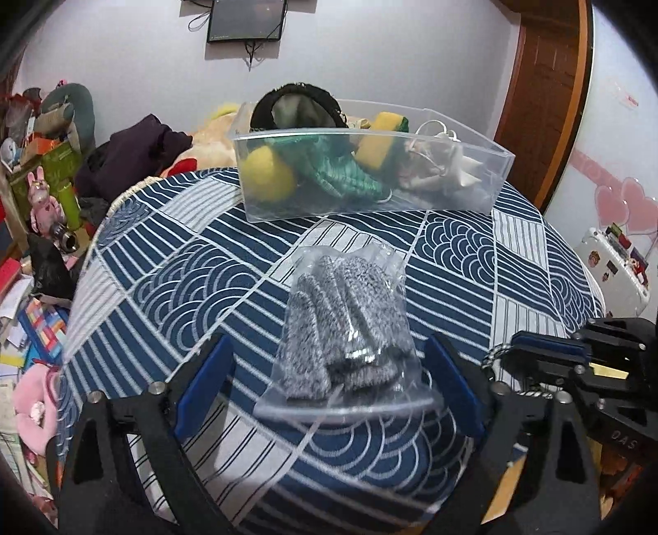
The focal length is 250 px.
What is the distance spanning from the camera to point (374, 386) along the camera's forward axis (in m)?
0.101

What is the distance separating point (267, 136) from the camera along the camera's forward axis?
142 millimetres

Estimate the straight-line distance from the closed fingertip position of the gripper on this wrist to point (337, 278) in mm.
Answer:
29

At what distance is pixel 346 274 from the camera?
5.16 inches

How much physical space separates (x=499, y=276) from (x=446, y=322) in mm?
77

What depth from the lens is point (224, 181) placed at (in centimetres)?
24.4

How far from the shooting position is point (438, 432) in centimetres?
9.4

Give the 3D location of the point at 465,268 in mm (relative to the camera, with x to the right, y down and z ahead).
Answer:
(105, 2, 176)

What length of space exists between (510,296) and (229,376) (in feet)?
0.645

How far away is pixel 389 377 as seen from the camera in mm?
102

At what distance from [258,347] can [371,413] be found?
2.60 inches

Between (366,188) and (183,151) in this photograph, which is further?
(183,151)

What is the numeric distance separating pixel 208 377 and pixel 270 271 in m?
0.089

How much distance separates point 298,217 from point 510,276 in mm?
184

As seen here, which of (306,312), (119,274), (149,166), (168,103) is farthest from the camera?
(168,103)

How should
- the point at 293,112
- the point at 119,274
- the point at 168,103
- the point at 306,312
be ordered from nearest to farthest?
the point at 306,312, the point at 119,274, the point at 293,112, the point at 168,103

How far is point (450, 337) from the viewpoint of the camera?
0.438 feet

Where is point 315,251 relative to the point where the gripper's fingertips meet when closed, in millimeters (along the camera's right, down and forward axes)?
(-9, -45, 42)

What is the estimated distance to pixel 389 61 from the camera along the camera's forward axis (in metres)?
1.214

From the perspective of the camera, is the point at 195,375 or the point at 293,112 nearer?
the point at 195,375

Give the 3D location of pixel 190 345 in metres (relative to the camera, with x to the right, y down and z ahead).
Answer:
(-0.077, 0.043, 0.119)

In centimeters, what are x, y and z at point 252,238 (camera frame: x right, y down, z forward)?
(-5.7, -2.1, 18.1)

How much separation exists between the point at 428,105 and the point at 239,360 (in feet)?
6.622

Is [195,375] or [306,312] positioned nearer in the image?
[195,375]

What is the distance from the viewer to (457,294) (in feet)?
0.515

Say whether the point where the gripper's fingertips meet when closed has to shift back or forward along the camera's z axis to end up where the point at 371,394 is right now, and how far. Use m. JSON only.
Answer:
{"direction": "back", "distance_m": 0.031}

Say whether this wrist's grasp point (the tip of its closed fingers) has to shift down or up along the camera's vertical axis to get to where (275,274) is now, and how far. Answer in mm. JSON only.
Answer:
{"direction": "up", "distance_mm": 30}
